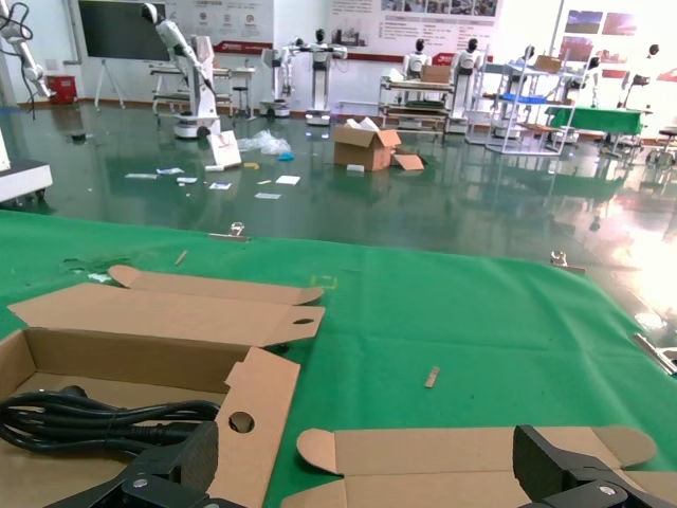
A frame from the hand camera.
From where the picture was taken, the plain lid at (455, 456) is about 35.5 centimeters away.
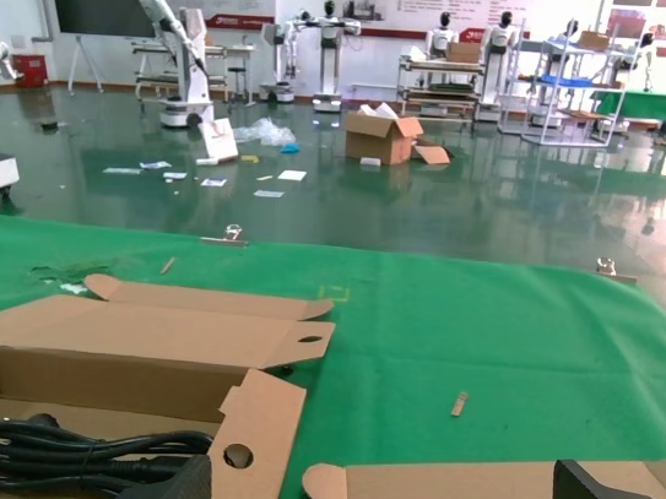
From where the picture was taken, the spot at (96, 356) is about 40.2 centimeters away.
